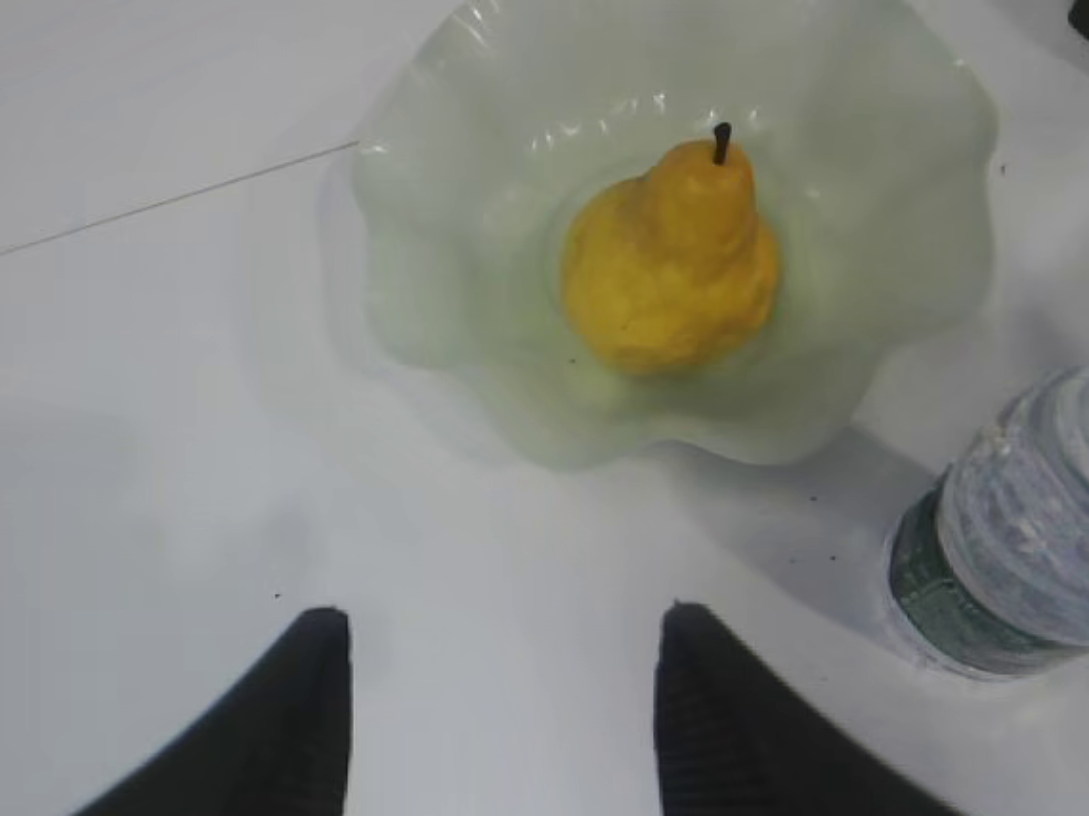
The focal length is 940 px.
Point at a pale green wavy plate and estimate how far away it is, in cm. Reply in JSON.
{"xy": [448, 266], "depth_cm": 36.4}
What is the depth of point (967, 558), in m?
0.226
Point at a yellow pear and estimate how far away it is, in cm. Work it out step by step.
Location: (673, 257)
Edges: (568, 318), (763, 220)
Size in pixels = √((763 − 568)² + (318 − 220)²) = 218 px
Real size ≈ 7.1 cm
Depth = focal length × real size / size in pixels = 940 × 7.1 / 218 = 30.6 cm
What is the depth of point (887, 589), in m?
0.296
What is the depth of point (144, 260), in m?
0.421
